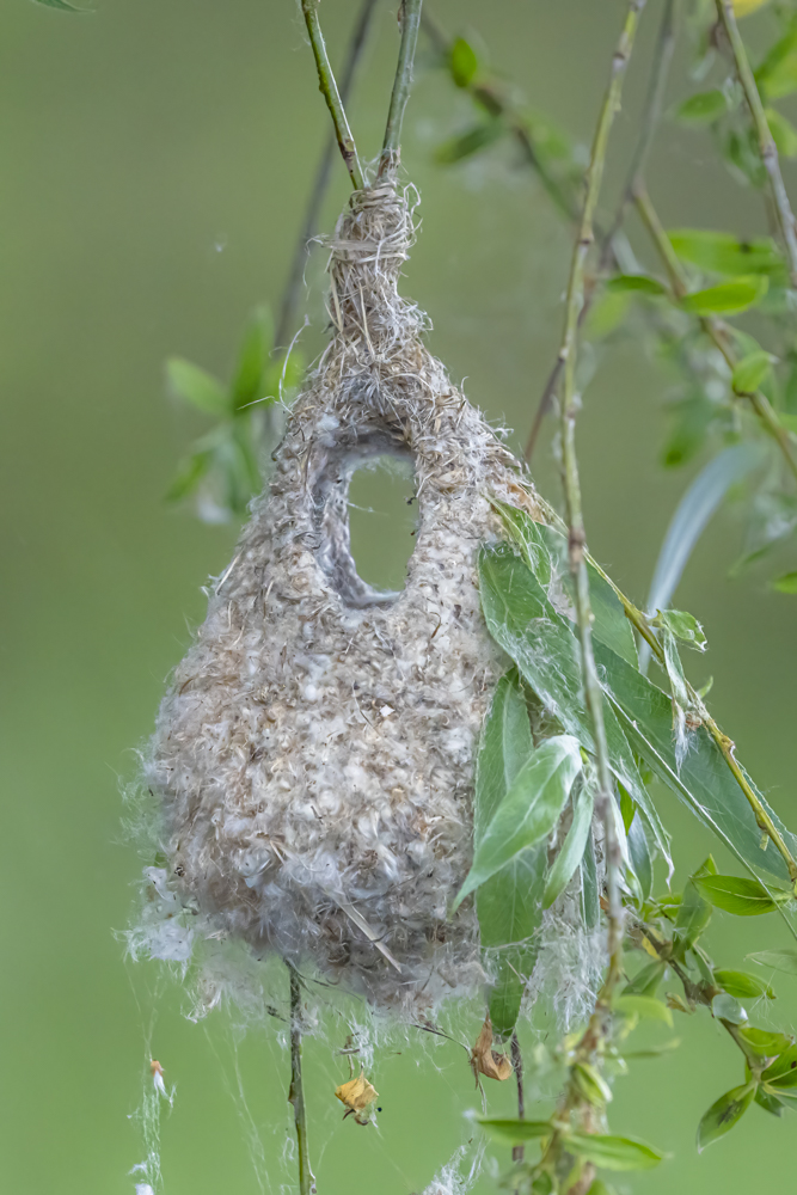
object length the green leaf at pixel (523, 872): 8.7 cm
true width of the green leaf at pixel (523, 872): 1.7 cm
